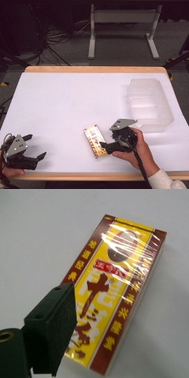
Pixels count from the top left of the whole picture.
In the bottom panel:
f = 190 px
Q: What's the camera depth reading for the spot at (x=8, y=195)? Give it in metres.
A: Estimated at 0.247m.
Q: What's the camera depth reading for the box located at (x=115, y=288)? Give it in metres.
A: Estimated at 0.136m.
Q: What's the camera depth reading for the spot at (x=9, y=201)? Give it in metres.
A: Estimated at 0.242m.
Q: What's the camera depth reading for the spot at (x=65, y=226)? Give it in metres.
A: Estimated at 0.209m.
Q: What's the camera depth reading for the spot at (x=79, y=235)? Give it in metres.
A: Estimated at 0.200m.
